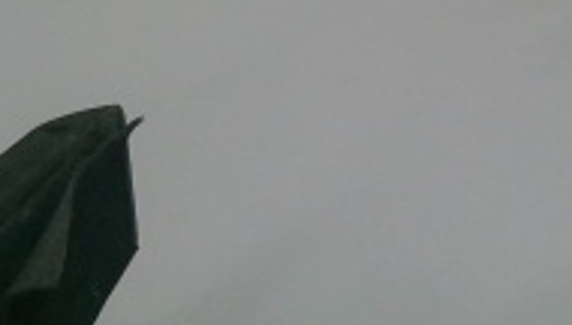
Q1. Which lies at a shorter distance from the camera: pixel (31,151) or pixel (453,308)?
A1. pixel (31,151)

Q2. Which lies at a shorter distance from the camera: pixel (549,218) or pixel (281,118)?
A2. pixel (549,218)

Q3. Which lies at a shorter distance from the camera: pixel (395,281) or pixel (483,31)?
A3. pixel (395,281)

